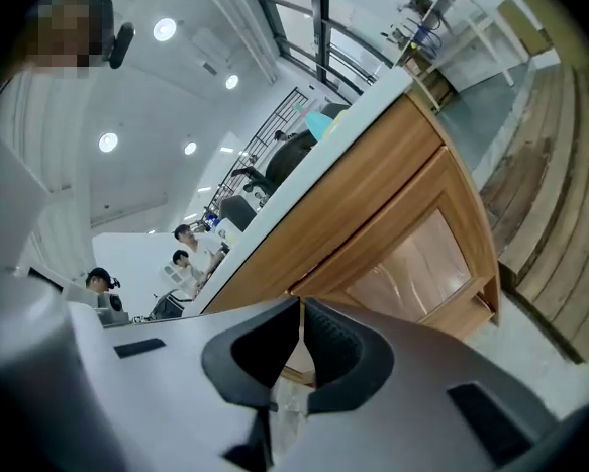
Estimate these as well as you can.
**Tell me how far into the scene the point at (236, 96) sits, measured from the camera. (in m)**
About 4.520 metres.

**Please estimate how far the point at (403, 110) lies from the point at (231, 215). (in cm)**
About 99.1 centimetres.

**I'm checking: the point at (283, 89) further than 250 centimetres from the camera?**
Yes.

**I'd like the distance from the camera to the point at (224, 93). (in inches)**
About 161.4 inches.

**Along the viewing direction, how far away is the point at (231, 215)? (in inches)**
About 37.4 inches.

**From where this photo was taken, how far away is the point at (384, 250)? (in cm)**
About 17.2 centimetres.

